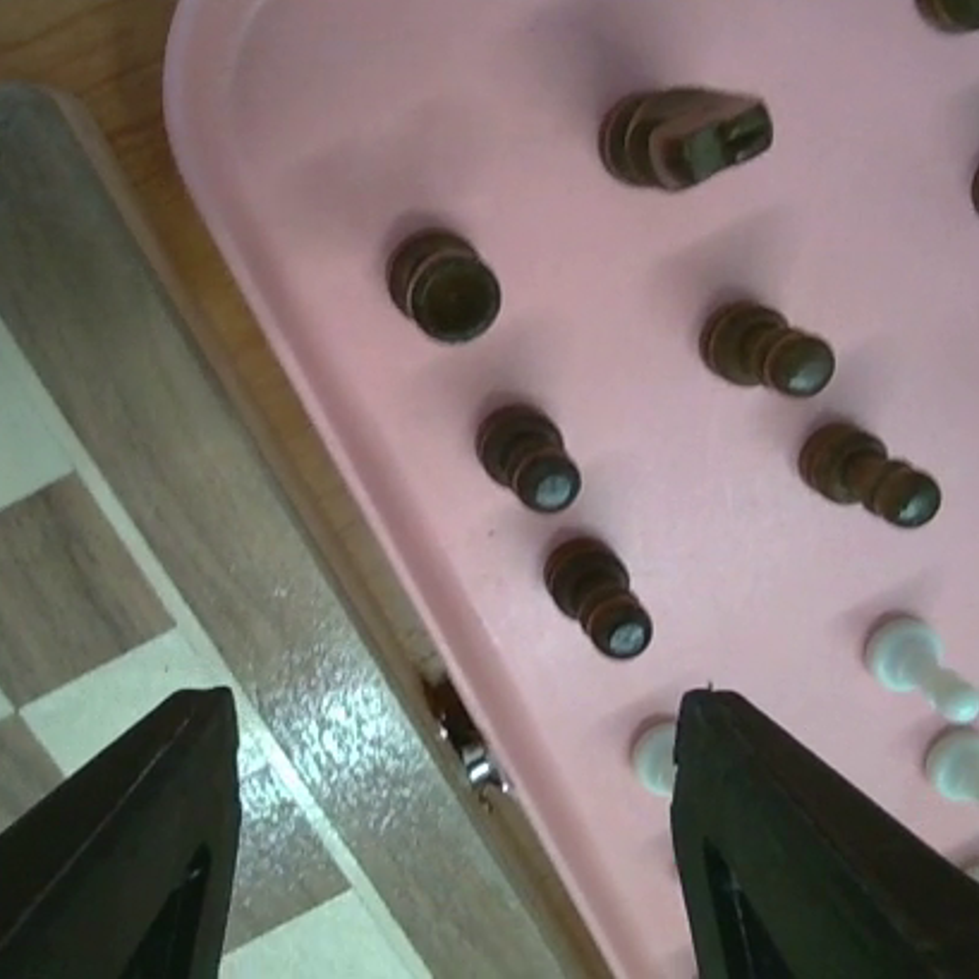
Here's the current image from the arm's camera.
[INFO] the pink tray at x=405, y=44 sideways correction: 9 millimeters to the left.
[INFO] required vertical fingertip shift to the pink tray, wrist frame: 61 millimeters up.
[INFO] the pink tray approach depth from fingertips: 95 millimeters.
